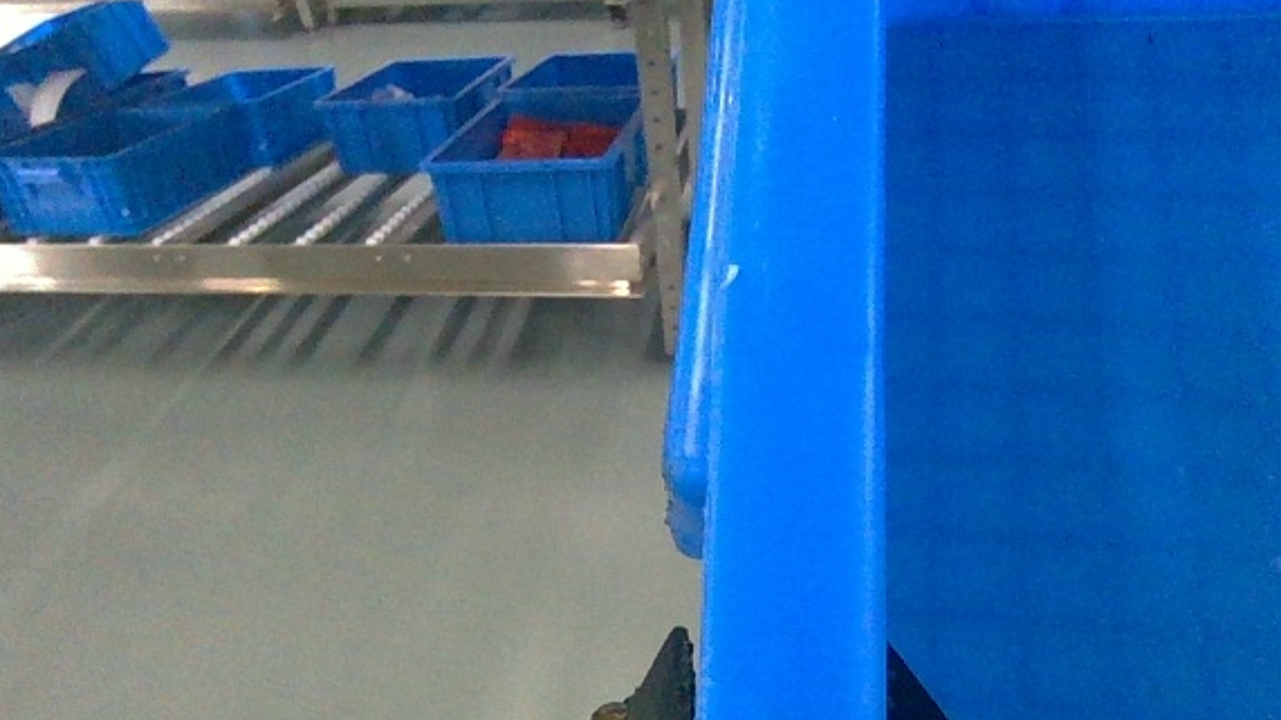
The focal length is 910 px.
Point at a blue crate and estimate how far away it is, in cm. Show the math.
Pixel: (494, 200)
Edge pixels: (427, 168), (644, 168)
Apparent size = 644 - 427 = 217 px
True size ≈ 38.4 cm
Depth = focal length · true size / apparent size = 910 · 38.4 / 217 = 161.0 cm
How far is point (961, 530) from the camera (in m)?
0.234
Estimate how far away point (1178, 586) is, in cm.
22.3
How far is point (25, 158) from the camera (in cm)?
174.1
